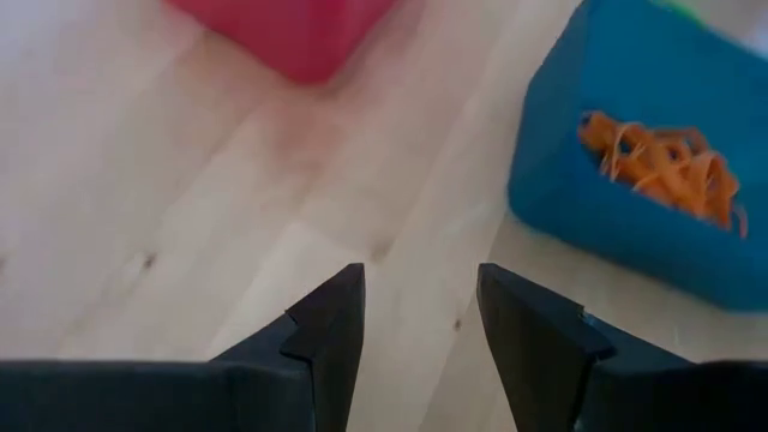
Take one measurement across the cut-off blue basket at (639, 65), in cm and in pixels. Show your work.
Real span ≈ 13.6 cm
Edges: (620, 263), (715, 35)
Span in pixels = √((715 - 620)² + (263 - 35)²) = 247 px
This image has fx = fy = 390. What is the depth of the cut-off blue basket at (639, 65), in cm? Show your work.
Depth = focal length × real span / span in pixels = 390 × 13.6 / 247 = 21.5 cm
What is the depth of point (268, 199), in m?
0.183
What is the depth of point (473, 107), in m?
0.236
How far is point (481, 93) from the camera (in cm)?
24.1
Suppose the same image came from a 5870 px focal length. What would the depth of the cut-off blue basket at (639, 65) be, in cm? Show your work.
Depth = focal length × real span / span in pixels = 5870 × 13.6 / 247 = 323.2 cm
